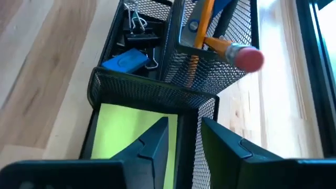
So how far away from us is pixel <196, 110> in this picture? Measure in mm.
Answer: 182
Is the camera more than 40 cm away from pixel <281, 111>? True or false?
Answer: False.
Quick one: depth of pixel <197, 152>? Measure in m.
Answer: 0.172
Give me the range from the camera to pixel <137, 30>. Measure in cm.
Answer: 19.1
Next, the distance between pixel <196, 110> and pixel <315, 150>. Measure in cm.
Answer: 17.6
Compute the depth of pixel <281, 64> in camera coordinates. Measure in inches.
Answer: 9.9
